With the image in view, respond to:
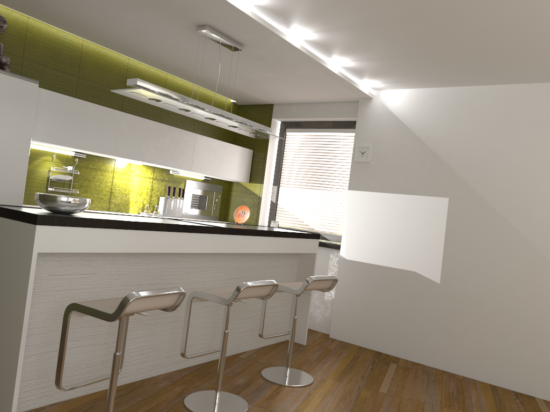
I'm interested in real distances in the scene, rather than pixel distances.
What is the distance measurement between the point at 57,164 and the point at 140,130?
0.83m

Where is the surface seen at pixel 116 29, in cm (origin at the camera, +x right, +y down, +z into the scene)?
(-135, -150, 404)

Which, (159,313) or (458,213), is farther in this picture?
(458,213)

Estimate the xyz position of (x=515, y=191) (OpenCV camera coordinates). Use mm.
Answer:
(2181, -134, 4323)

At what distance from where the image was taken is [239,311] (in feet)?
13.8

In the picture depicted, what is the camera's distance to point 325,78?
15.4ft

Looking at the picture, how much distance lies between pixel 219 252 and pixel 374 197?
6.46 ft

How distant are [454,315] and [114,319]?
3434 millimetres

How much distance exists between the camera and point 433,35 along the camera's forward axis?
353 cm

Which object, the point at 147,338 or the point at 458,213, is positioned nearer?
the point at 147,338

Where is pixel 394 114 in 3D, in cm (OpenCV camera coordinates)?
(127, -97, 504)

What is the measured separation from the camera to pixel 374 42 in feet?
12.6

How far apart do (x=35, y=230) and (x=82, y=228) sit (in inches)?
10.3

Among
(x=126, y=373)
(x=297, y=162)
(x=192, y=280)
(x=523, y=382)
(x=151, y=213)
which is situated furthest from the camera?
(x=297, y=162)

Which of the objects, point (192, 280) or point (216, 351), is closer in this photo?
point (216, 351)

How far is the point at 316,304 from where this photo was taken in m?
5.51

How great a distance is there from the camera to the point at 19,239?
2526 millimetres

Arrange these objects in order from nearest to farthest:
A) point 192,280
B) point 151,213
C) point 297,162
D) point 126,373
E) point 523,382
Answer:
point 126,373 → point 192,280 → point 523,382 → point 151,213 → point 297,162

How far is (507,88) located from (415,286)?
6.79ft

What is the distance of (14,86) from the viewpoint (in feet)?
11.8

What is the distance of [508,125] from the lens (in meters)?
4.40

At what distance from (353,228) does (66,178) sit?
115 inches

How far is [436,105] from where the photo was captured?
15.7 ft
